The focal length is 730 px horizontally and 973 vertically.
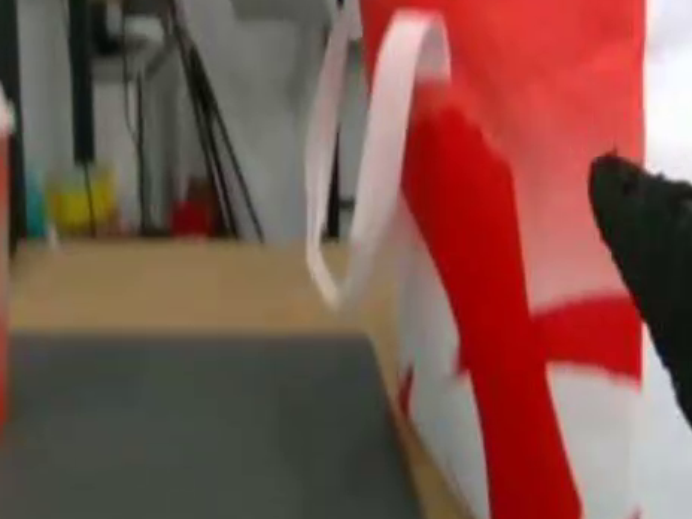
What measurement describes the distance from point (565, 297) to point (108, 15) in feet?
6.793

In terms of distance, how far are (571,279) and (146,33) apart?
2.226 metres

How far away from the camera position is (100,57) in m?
1.984

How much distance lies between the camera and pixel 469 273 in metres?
0.369

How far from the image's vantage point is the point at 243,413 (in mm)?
586

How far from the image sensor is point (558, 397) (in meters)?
0.343

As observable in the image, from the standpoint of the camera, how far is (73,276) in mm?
807

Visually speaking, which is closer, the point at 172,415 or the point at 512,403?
the point at 512,403

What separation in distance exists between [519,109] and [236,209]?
9.841ft

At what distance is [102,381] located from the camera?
1.994 feet

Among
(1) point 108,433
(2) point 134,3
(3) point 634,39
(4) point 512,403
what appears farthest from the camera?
(2) point 134,3

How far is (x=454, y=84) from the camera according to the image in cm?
35.0

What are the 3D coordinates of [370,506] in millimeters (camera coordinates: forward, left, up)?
(506, -13, -122)

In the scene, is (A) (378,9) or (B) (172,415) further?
(B) (172,415)

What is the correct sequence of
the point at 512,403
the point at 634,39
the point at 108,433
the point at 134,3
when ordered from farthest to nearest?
the point at 134,3
the point at 108,433
the point at 512,403
the point at 634,39

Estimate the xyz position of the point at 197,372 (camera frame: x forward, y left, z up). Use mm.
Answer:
(634, 132, -74)

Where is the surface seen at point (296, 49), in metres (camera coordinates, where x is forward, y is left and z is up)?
(3.138, 0.225, 0.689)

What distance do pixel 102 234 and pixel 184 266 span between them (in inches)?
14.47

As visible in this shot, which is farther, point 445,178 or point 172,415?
point 172,415

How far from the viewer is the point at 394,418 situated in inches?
23.40

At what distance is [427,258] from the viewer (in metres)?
0.400

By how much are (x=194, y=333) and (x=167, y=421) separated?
0.439ft

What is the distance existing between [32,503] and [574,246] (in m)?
0.361
